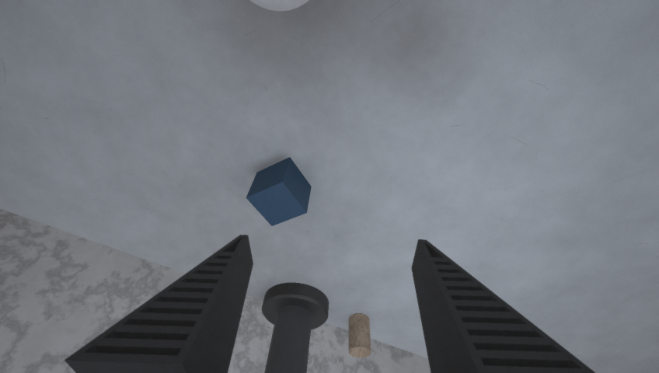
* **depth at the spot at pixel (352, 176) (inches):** 11.2
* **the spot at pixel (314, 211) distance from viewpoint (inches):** 12.4
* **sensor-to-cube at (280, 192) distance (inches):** 9.9
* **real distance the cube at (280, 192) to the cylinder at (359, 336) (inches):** 10.2
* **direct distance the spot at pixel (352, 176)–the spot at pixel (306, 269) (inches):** 6.0
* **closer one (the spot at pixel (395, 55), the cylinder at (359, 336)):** spot at pixel (395, 55)
